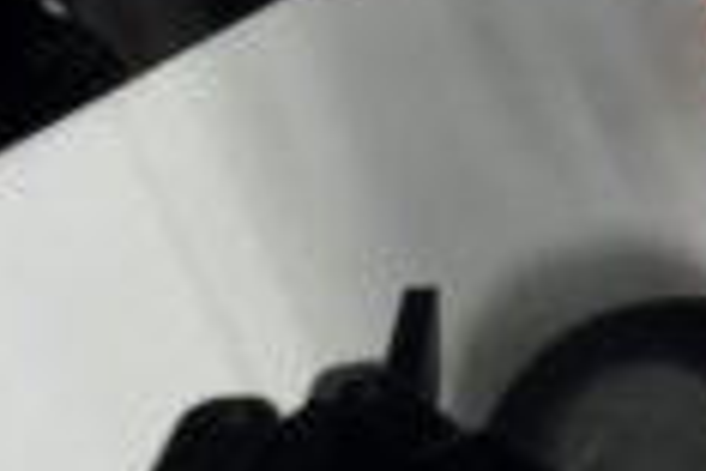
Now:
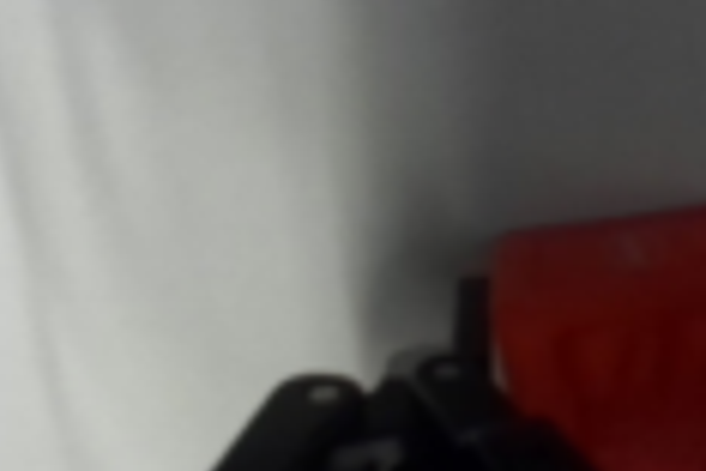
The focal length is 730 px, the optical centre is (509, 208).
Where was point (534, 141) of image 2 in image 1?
out of view
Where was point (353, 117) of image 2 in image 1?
out of view
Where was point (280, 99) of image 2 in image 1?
out of view
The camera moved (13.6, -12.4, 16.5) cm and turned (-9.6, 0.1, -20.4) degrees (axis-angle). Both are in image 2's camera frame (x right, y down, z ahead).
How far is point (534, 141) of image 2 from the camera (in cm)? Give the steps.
In image 1: out of view, so can't triangulate
Estimated depth ≈ 16.3 cm
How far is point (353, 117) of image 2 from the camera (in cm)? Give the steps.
In image 1: out of view, so can't triangulate
Estimated depth ≈ 16.4 cm
